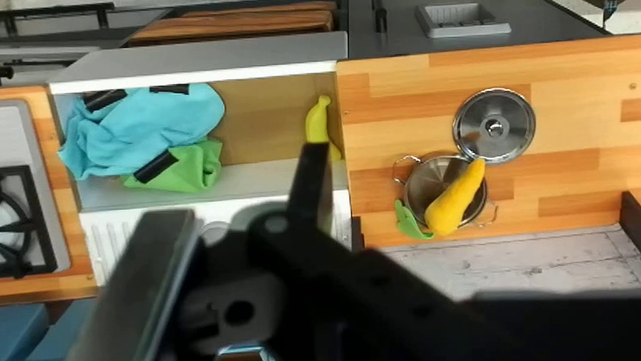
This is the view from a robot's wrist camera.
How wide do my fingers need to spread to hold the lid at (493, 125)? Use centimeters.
I'd say 9.6 centimeters.
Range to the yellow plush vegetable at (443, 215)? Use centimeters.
66.1 centimeters.
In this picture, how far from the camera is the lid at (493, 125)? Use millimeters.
Roughly 686 millimeters.
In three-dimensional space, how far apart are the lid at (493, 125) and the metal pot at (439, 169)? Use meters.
Straight line: 0.082 meters.
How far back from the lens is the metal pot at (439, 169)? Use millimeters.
Approximately 694 millimeters.
